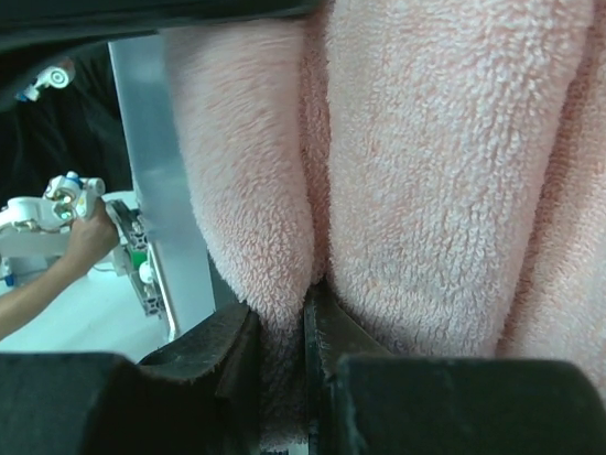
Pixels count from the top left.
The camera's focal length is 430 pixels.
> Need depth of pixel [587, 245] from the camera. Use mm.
87 millimeters.
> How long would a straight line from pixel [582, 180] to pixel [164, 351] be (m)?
0.088 meters.
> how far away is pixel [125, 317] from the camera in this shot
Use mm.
1513 millimeters.
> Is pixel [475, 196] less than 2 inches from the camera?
No.
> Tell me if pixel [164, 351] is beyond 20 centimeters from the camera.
No.
